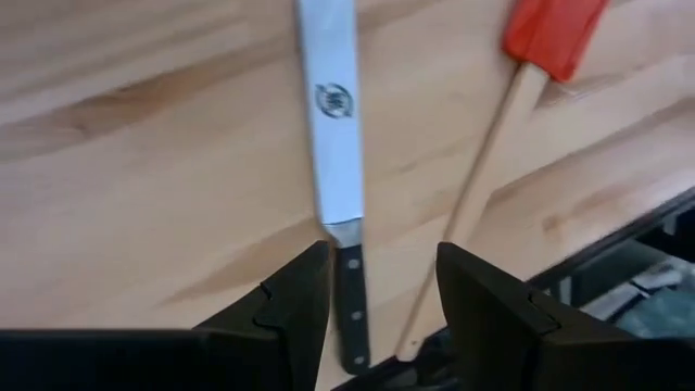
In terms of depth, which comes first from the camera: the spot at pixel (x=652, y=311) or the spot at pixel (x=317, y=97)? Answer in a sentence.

The spot at pixel (x=317, y=97) is in front.

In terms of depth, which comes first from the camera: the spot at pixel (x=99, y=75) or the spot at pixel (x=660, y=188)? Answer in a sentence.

The spot at pixel (x=99, y=75) is in front.

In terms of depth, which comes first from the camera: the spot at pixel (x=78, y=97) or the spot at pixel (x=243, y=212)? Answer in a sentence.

The spot at pixel (x=78, y=97) is in front.

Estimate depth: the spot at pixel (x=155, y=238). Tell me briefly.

Approximately 177mm.

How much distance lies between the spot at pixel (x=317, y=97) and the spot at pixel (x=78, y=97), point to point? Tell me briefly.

Close to 102mm.

